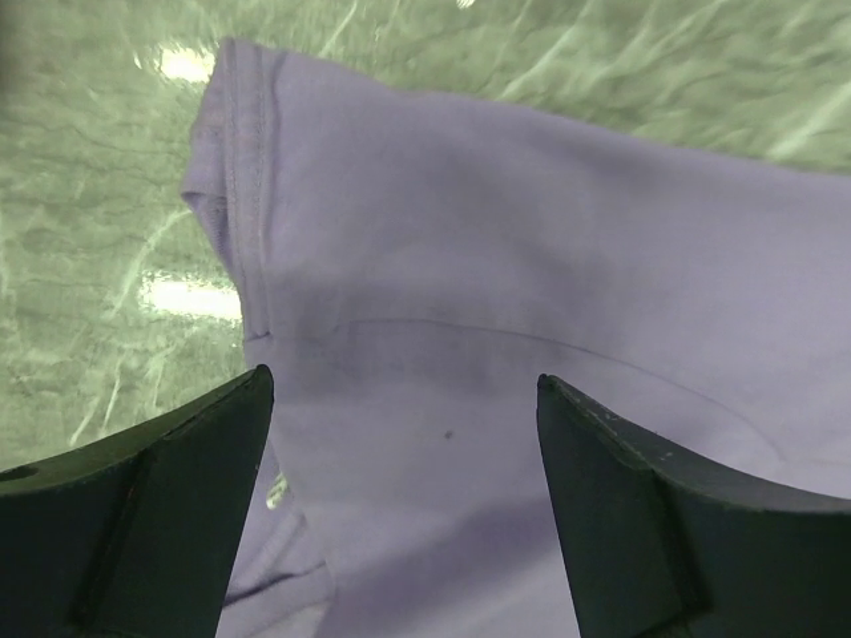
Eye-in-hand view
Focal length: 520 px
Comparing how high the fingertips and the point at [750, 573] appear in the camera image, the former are higher.
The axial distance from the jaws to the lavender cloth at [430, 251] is 2.2 inches.
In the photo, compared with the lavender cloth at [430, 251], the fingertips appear lower.
